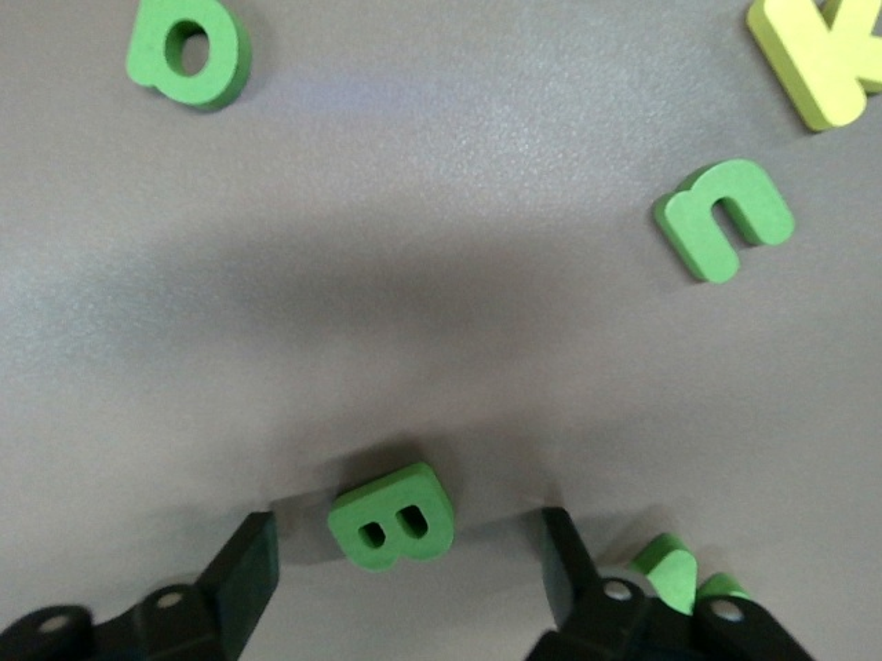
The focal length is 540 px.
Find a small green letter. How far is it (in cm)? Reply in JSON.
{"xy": [167, 24], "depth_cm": 11.7}
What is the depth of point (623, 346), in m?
0.134
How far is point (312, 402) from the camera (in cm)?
14.1
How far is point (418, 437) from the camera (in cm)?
14.2
